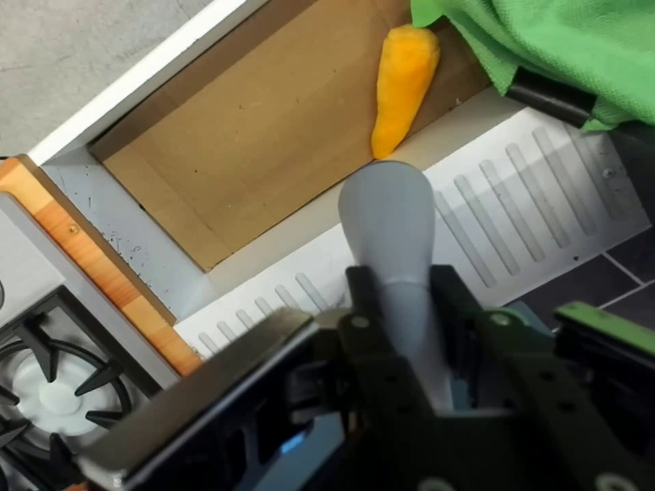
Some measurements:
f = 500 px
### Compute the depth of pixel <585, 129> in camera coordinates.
It's roughly 12.0in from the lens.

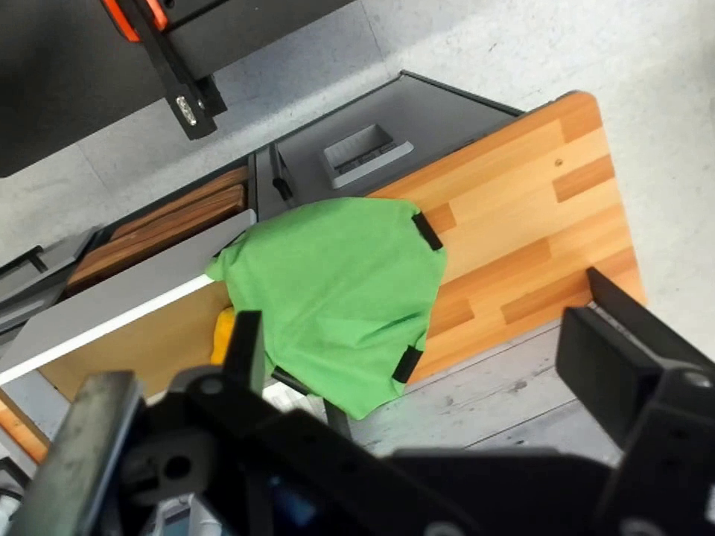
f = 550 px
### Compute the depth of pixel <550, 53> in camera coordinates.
It's roughly 40.9in from the lens.

